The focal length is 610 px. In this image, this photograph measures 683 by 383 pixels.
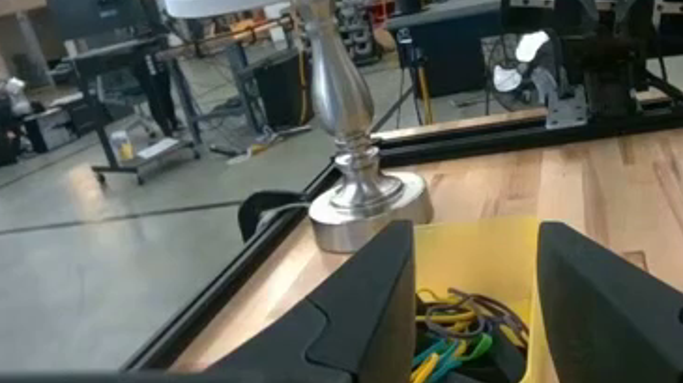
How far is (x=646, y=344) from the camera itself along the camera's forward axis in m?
0.06

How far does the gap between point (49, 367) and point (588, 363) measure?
2.18m

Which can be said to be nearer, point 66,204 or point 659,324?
point 659,324

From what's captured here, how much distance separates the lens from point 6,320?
235.8cm

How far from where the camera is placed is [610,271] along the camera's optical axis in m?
0.08

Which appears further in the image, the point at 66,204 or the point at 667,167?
the point at 66,204

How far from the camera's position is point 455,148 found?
55.1 centimetres

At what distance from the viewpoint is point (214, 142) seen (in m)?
3.63

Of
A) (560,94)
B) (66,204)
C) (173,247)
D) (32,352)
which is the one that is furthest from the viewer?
(66,204)

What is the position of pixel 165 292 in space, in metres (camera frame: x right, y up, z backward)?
(-0.588, -0.339, -2.196)

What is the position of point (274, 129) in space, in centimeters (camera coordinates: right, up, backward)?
(-37.8, 36.5, -359.4)

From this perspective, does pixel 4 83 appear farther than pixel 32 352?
Yes

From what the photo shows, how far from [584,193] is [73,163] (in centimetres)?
398.1

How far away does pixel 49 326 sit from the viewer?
222.6cm

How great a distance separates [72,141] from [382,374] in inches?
190.82

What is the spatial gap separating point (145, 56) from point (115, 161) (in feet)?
2.15

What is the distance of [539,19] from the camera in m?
0.50

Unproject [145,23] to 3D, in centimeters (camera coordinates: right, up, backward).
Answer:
(-118.9, 103.9, -382.2)

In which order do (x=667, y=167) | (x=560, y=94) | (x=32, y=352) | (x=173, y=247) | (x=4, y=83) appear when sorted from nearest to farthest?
(x=667, y=167) < (x=560, y=94) < (x=32, y=352) < (x=173, y=247) < (x=4, y=83)

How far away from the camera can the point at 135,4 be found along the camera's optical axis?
12.386 feet

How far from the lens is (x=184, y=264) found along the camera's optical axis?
2342 millimetres

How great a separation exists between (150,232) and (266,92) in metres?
1.21

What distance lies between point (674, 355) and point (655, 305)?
12mm
